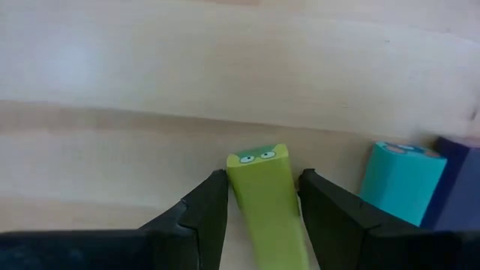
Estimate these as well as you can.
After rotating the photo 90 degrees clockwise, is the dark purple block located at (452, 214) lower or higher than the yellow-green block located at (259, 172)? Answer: lower
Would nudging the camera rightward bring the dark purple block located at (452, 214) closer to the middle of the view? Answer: yes
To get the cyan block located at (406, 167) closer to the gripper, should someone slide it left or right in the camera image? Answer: left
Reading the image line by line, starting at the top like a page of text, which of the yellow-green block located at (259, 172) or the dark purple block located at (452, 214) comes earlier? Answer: the yellow-green block
